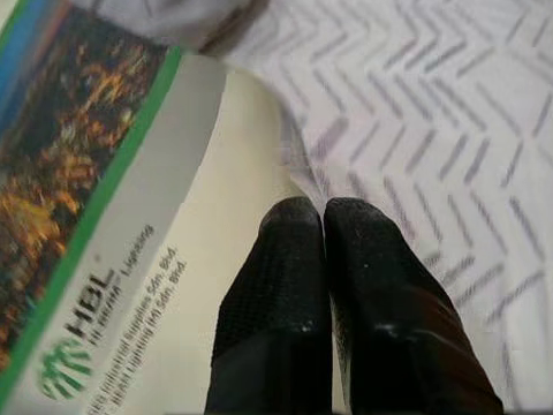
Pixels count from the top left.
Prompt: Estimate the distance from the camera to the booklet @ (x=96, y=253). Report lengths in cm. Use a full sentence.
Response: The range from the camera to the booklet @ (x=96, y=253) is 20.5 centimetres.

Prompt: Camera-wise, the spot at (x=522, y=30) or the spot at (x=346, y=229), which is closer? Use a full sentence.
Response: Of the two, the spot at (x=522, y=30) and the spot at (x=346, y=229), the one nearest the camera is the spot at (x=346, y=229).

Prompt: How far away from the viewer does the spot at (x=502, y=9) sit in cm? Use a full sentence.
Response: The spot at (x=502, y=9) has a depth from the camera of 29.4 centimetres.

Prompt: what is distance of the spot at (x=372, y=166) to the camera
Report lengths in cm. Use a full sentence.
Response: The distance from the camera to the spot at (x=372, y=166) is 25.0 centimetres.

